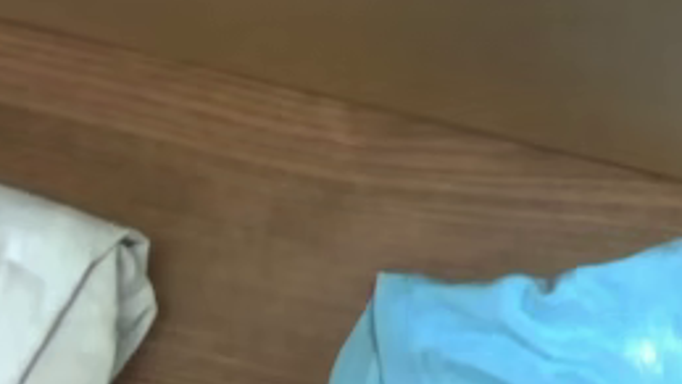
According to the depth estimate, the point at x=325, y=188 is 0.45 m from the camera.
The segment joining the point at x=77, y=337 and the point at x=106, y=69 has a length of 0.17 m.
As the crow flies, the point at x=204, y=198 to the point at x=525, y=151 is 0.17 m.
